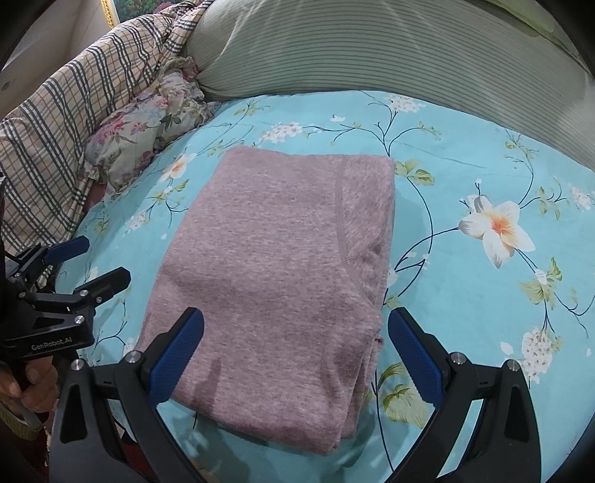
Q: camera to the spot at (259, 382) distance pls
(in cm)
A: roughly 14.1 cm
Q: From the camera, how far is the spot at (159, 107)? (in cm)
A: roughly 44.5 cm
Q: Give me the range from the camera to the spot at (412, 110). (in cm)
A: roughly 32.0 cm
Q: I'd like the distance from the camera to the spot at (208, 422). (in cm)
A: roughly 14.1 cm
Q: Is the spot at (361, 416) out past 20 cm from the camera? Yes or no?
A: no
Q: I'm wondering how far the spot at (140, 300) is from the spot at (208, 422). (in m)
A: roughly 0.177 m
